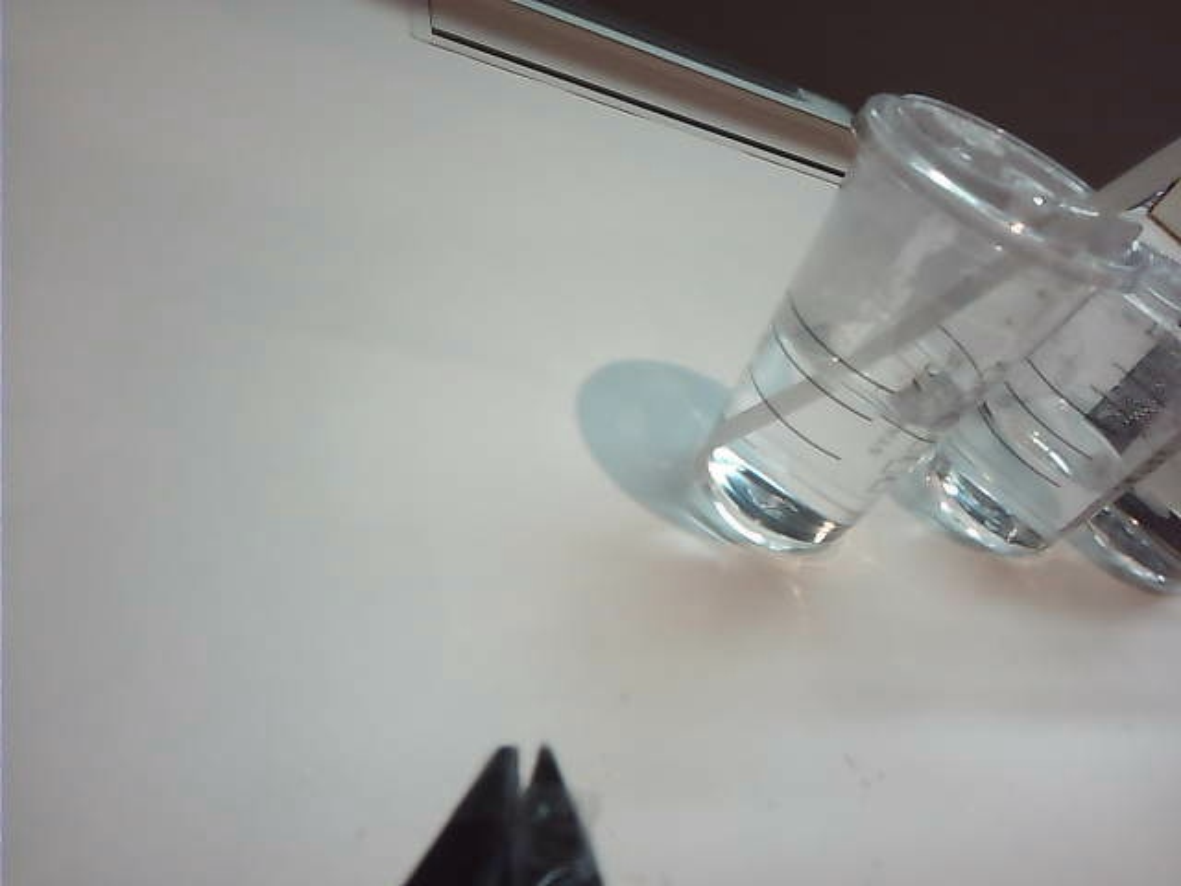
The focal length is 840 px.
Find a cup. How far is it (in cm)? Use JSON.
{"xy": [962, 244], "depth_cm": 23.2}
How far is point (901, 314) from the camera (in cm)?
25.3
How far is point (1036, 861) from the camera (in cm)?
26.4
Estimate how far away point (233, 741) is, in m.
0.197
